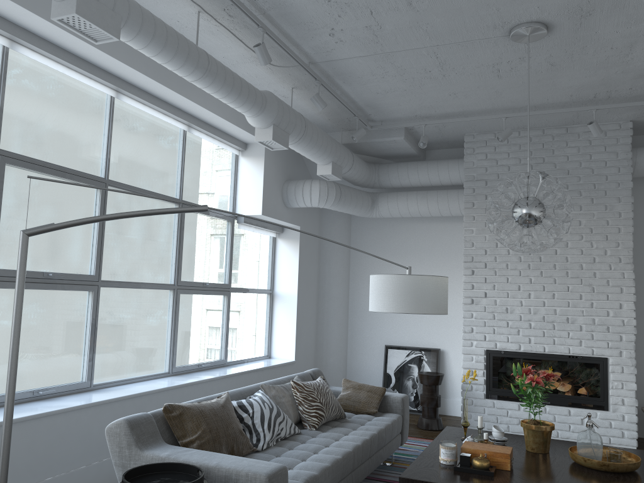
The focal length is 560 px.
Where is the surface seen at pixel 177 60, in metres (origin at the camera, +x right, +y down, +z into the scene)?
(-0.89, -1.12, 3.45)

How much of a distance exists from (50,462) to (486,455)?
2583 millimetres

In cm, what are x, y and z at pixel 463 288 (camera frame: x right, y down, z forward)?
(155, 52, 609)

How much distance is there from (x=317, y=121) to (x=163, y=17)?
94.7 inches

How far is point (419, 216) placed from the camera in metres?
6.61

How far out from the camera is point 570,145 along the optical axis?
19.1 feet

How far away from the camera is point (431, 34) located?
3.97 m

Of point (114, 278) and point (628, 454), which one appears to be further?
point (114, 278)

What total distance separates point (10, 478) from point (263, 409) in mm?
1468

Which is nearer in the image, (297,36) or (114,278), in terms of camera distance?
(297,36)

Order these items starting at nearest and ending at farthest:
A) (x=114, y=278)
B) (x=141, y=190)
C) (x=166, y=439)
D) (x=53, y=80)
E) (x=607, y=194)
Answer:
(x=166, y=439) < (x=141, y=190) < (x=607, y=194) < (x=53, y=80) < (x=114, y=278)

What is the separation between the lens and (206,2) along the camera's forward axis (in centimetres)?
365

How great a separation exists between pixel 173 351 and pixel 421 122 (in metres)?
3.31

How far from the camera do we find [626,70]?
14.6 ft

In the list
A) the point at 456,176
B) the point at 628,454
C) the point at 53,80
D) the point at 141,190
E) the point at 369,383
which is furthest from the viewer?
the point at 53,80

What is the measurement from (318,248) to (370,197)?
982 mm

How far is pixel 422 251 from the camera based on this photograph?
22.7 ft

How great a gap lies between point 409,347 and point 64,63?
4.82 meters

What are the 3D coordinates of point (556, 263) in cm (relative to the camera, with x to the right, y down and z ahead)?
(243, 23, 577)

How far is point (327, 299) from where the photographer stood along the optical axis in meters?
7.07

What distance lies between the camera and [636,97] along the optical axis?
5.01 meters

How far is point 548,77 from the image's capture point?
4.64 meters

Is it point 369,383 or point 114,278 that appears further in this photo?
point 114,278
